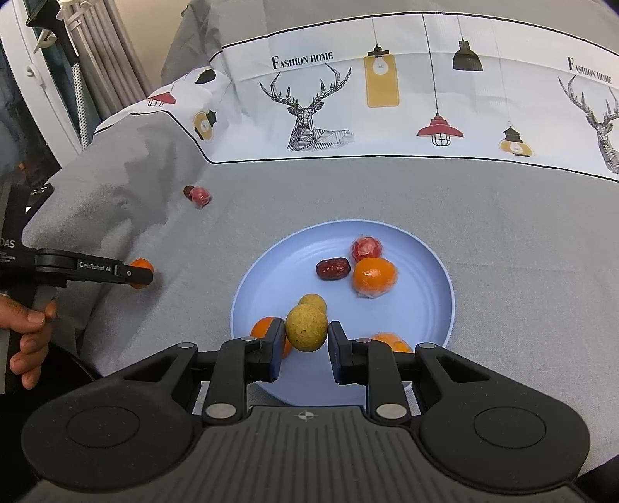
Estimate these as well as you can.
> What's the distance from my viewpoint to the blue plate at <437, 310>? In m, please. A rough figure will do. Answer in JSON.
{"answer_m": 0.23}
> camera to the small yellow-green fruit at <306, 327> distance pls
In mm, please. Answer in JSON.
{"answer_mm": 130}
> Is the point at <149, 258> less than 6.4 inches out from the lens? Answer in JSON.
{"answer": false}
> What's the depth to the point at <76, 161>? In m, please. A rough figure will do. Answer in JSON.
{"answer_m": 0.34}
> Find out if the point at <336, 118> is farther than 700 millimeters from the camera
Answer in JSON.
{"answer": false}
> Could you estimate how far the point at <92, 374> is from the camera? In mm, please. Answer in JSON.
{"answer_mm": 257}
